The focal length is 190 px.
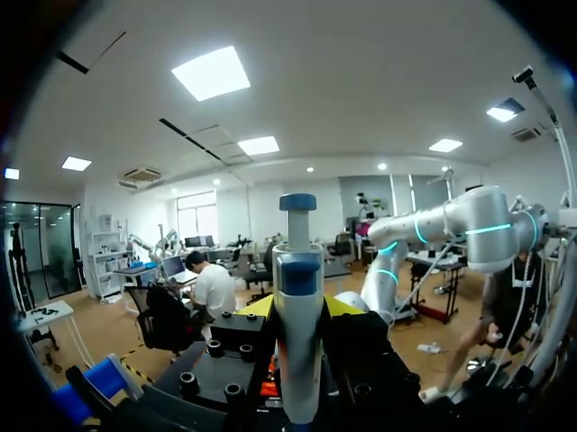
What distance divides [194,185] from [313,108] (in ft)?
12.227

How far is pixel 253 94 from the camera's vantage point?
165.9cm

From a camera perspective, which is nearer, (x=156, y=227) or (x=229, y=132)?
(x=229, y=132)

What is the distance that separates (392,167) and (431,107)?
2.835 meters

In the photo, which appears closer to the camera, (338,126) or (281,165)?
(338,126)

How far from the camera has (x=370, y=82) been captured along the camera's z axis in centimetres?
148.1

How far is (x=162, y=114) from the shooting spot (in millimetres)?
1511

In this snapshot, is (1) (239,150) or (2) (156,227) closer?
(1) (239,150)

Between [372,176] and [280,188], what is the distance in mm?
2757

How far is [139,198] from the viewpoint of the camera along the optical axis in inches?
156.70

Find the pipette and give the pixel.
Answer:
(297, 307)

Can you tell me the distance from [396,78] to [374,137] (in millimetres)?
1618

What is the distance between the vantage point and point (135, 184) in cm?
333.4

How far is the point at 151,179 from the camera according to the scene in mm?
3338

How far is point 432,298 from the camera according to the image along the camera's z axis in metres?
2.244

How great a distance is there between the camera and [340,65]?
4.152 ft

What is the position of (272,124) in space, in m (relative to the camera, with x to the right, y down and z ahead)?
(-0.347, -1.398, 2.377)

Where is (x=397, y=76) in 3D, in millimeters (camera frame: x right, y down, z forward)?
(1008, -1521, 1296)
